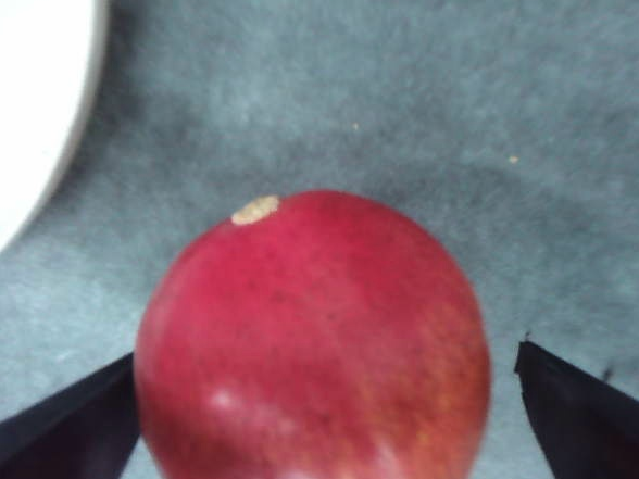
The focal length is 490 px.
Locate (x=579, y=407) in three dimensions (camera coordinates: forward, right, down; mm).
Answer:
(90, 49, 31)

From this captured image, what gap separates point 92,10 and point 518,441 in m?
0.169

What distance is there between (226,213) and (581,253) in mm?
104

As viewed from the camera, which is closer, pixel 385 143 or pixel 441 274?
pixel 441 274

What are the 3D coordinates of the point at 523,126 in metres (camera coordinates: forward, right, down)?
(0.133, 0.056, -0.031)

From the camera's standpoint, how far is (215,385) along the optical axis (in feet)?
0.267

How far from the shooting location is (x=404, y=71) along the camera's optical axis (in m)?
0.135

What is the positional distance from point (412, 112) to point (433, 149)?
0.012 m

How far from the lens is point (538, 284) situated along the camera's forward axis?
0.139 meters

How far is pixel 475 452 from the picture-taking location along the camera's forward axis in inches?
3.78

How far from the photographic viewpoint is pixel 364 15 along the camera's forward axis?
0.134 m

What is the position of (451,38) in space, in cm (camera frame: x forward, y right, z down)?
(13.2, 3.5, -5.4)

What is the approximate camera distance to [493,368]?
0.477 ft

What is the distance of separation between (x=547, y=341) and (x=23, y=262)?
166 millimetres

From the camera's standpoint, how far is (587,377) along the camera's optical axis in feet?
0.334

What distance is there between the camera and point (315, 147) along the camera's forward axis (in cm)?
14.2

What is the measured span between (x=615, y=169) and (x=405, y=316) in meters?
0.086

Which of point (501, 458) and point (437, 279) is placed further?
point (501, 458)

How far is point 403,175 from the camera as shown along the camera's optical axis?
0.459 ft

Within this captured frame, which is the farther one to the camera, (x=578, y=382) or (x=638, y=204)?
(x=638, y=204)

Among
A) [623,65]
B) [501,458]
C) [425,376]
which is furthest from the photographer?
[501,458]

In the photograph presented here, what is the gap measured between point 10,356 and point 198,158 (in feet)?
0.318

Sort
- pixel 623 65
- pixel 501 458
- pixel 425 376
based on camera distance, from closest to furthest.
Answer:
pixel 425 376, pixel 623 65, pixel 501 458
